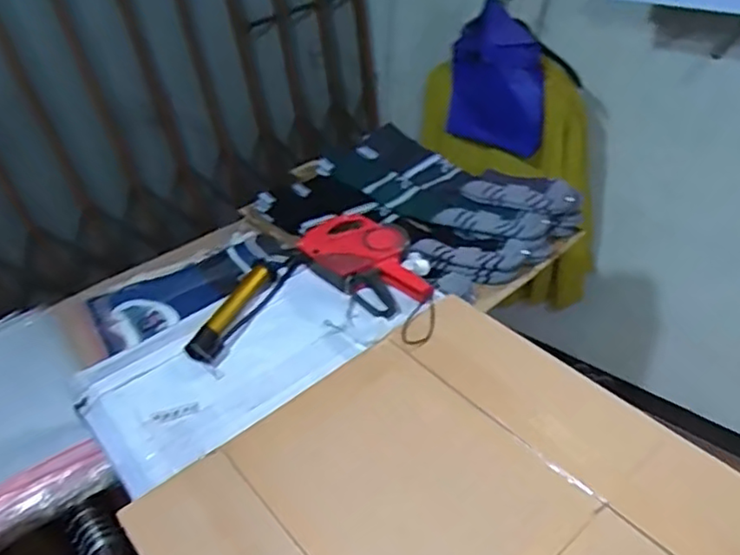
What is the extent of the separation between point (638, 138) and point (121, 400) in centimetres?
140.9

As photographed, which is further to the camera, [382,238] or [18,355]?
[18,355]

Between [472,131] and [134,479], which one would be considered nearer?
[134,479]

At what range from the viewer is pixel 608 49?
1.613 metres

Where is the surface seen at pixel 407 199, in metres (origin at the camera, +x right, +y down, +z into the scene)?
(0.079, -0.163, 1.339)

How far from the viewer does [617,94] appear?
164.2cm

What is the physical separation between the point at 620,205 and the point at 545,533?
52.64 inches

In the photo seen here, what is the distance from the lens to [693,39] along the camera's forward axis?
1.470m

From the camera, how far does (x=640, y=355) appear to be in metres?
1.819

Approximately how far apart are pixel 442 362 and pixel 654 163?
114.0 centimetres

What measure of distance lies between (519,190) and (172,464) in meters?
0.784

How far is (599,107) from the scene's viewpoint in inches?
67.31

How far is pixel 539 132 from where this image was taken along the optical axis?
5.250 feet

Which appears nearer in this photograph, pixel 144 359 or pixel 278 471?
pixel 278 471

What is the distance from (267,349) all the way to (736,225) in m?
1.334

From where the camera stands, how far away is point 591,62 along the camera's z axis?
1.655 metres

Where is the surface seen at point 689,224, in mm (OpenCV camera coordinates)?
(862, -144, 1680)

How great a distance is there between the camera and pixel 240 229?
1.329 metres

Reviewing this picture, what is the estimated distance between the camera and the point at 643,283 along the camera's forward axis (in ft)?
5.796

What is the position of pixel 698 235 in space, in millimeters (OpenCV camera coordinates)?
(887, -114, 1676)

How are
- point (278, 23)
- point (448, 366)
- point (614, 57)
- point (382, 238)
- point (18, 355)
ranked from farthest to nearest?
1. point (278, 23)
2. point (614, 57)
3. point (18, 355)
4. point (382, 238)
5. point (448, 366)

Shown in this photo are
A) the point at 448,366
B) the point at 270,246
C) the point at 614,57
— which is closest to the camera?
the point at 448,366

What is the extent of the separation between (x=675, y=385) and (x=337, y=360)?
1316mm
